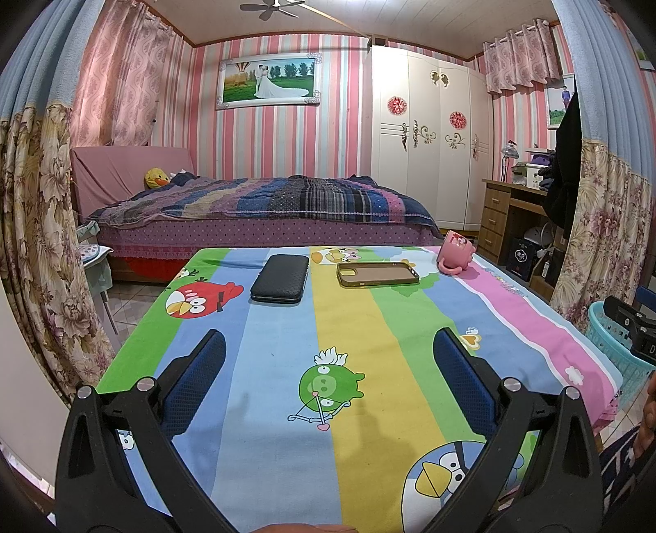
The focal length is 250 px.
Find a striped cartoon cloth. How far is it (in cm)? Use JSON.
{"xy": [329, 415], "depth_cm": 19.7}
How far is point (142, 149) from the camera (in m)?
1.778
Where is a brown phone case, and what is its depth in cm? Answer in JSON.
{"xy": [381, 272], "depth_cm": 47.8}
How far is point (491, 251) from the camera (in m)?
2.030
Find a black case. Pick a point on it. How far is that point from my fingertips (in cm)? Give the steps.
Where the fingertips would meet: pixel (327, 326), depth ≈ 13.1 cm
Black case: pixel (281, 280), depth ≈ 41.5 cm
Ahead = object depth - fingertip depth = 41.5 - 13.1 = 28.4 cm
Right of the fingertips ≈ -7.7 cm
Down from the fingertips ≈ -0.3 cm
Total distance = sqrt(ahead^2 + right^2 + down^2) = sqrt(28.4^2 + (-7.7)^2 + (-0.3)^2) = 29.4 cm
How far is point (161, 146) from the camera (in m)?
2.217
